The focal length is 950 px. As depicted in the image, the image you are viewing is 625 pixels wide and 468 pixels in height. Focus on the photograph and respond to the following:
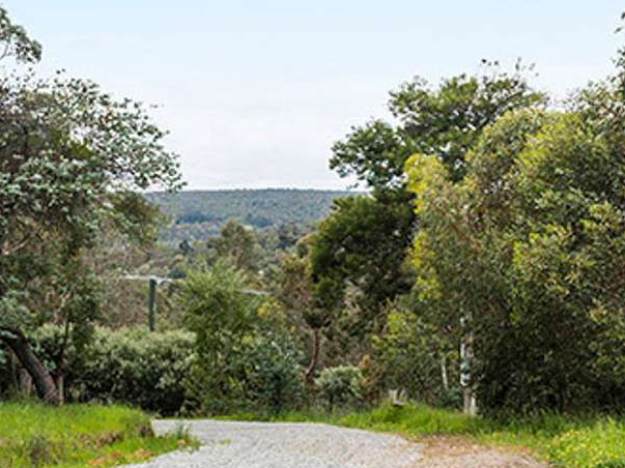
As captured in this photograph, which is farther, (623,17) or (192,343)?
(192,343)

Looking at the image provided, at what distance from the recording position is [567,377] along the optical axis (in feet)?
56.8

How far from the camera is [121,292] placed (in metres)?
32.1

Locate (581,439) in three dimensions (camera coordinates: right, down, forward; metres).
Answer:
(3.19, 2.50, 12.22)

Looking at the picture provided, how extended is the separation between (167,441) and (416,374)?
7.31 meters

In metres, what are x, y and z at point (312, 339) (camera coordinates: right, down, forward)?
(-0.07, 3.92, 35.81)

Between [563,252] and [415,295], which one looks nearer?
[563,252]

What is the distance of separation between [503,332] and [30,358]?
8.91 meters

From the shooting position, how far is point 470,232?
18.2 metres

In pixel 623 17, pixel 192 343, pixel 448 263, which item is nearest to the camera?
pixel 623 17

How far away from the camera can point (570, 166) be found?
649 inches

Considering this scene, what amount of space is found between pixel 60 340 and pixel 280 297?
51.5ft

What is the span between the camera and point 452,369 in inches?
788

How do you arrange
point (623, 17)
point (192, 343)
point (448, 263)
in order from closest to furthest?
1. point (623, 17)
2. point (448, 263)
3. point (192, 343)

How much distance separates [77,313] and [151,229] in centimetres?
238

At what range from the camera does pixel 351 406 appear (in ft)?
103

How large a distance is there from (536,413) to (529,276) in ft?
10.7

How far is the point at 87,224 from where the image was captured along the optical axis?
17.0 meters

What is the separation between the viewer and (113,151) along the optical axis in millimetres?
18017

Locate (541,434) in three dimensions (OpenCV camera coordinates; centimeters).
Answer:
(342, 308, 1532)

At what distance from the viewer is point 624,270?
15.0 m

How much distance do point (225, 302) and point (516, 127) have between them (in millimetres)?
9093
